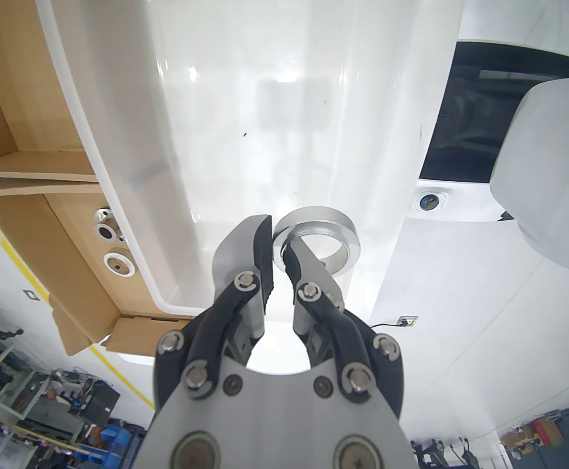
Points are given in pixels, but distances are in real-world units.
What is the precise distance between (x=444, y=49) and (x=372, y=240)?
19.9 cm

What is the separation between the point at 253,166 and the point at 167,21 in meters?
0.142

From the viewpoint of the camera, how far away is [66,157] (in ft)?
0.756

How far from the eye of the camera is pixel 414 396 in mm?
2018

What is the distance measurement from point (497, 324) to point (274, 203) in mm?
2021

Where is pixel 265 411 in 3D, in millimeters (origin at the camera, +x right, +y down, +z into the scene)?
(-3, 46, 54)

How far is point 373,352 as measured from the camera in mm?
69

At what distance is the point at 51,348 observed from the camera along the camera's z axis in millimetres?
2183

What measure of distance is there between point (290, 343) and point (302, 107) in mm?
414

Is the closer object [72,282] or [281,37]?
[281,37]

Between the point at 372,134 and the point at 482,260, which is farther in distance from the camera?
the point at 482,260

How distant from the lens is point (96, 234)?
0.304m

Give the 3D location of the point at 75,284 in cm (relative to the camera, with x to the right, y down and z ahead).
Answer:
(-31.9, 7.5, 31.8)

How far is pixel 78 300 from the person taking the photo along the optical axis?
33.1cm

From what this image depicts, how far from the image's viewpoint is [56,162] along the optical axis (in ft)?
0.703

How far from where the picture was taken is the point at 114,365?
2.252 meters

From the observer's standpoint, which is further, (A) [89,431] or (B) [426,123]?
(A) [89,431]
